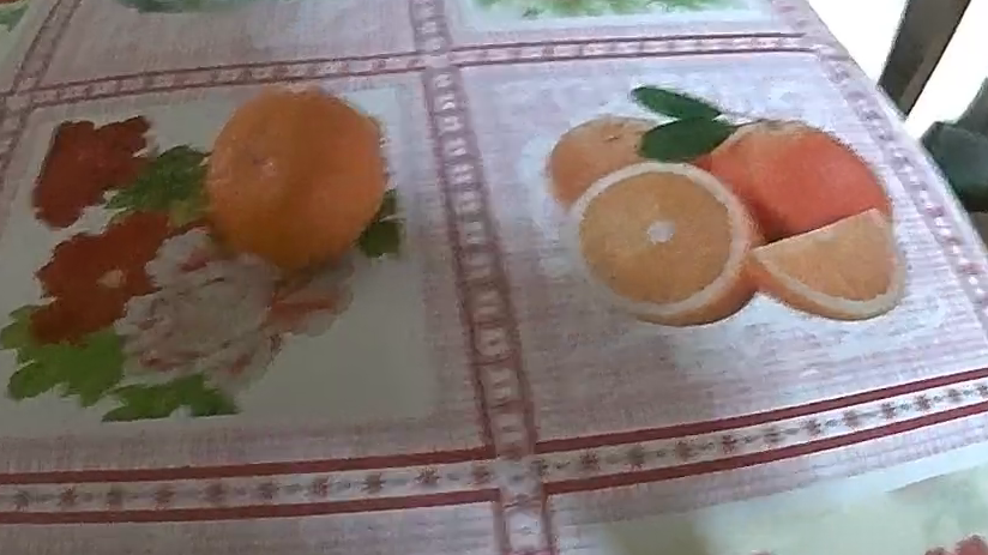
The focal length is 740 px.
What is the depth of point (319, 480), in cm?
12.7
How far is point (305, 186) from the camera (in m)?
0.13
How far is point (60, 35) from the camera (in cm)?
20.2
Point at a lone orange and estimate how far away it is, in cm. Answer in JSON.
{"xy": [296, 179], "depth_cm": 13.1}
